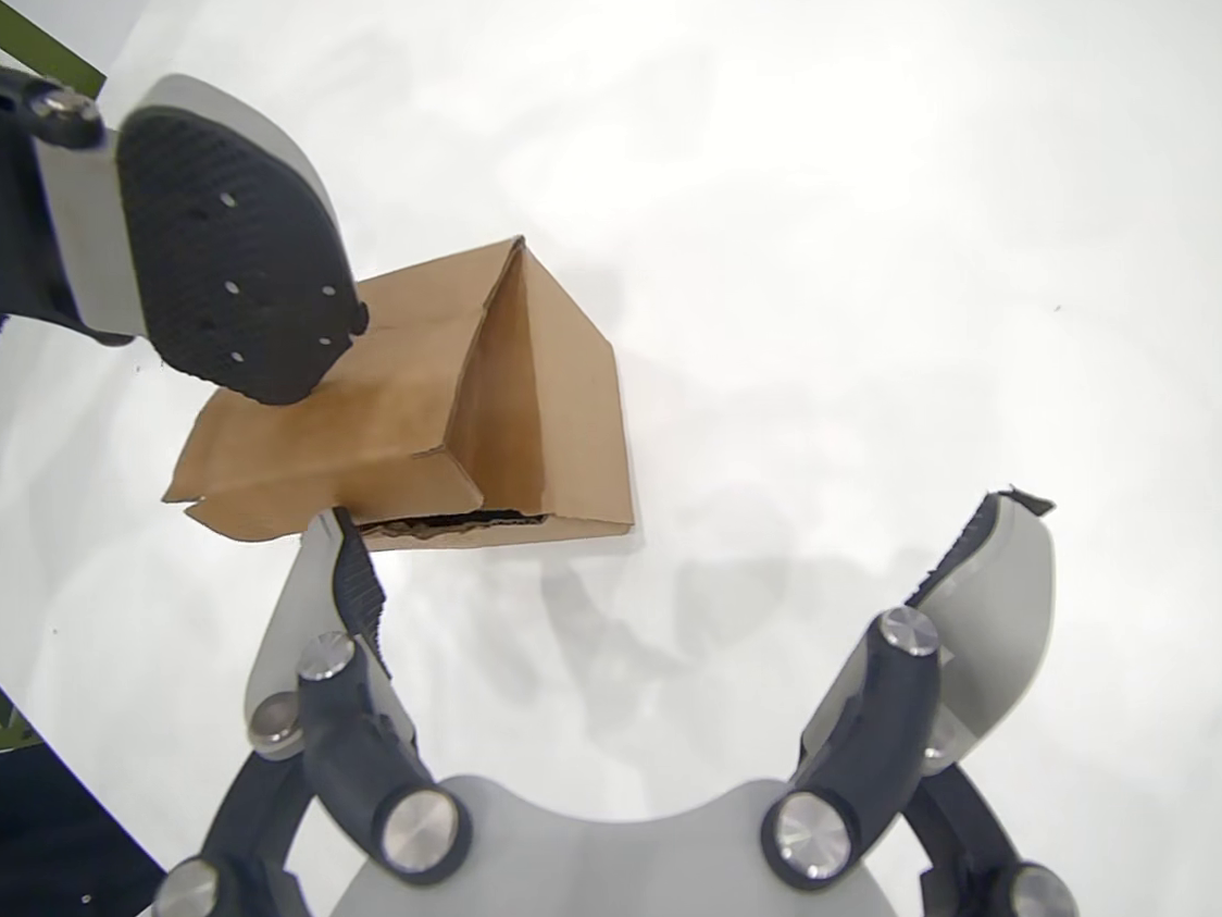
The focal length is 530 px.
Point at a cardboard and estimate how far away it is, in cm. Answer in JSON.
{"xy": [512, 366], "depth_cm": 13.7}
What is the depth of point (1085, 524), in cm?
17.3
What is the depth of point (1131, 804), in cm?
15.9
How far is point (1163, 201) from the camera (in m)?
0.174
